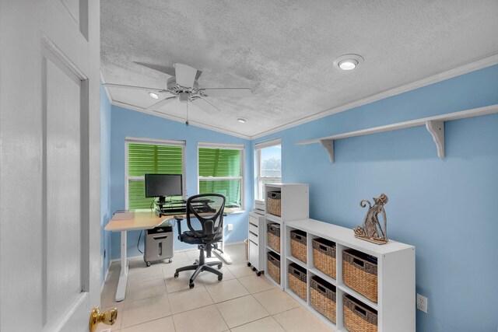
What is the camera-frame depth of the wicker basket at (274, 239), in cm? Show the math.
Opposite edges: (275, 223), (275, 251)
Physical span across the view ≈ 34.8 cm
Apparent span = 251 - 223 = 28 px
Focal length ≈ 240 px
Depth = focal length · physical span / apparent span = 240 · 34.8 / 28 = 298.3 cm
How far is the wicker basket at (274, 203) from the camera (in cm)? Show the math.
Opposite edges: (274, 190), (274, 215)
Physical span across the view ≈ 30.7 cm
Apparent span = 215 - 190 = 25 px
Depth = focal length · physical span / apparent span = 240 · 30.7 / 25 = 294.7 cm
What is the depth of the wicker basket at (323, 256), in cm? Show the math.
Opposite edges: (312, 239), (335, 279)
Physical span across the view ≈ 43.6 cm
Apparent span = √((335 - 312)² + (279 - 239)²) = 46 px
Depth = focal length · physical span / apparent span = 240 · 43.6 / 46 = 227.5 cm
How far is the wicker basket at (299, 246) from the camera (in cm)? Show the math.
Opposite edges: (298, 229), (298, 259)
Physical span across the view ≈ 32.6 cm
Apparent span = 259 - 229 = 30 px
Depth = focal length · physical span / apparent span = 240 · 32.6 / 30 = 260.8 cm
